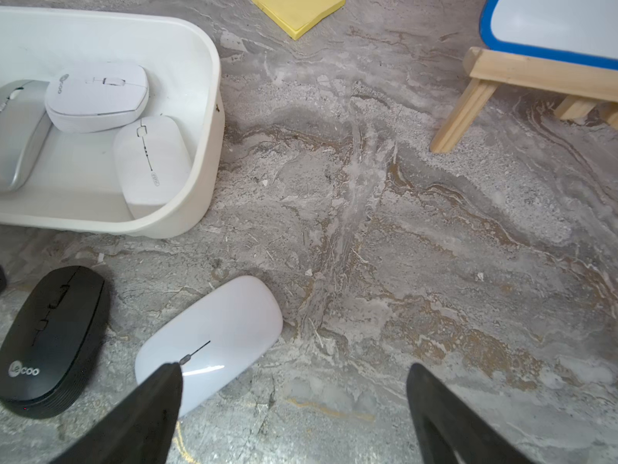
Comparing distances from the fingertips to the long white mouse near <217, 337> and to the silver mouse near <11, 123>, the shorter one belongs to the long white mouse.
For the fingertips to be even with the black mouse near <47, 356>, the arm must advance six centimetres.
Lining my fingers up with the black mouse near <47, 356> takes a sideways move of seventeen centimetres left.
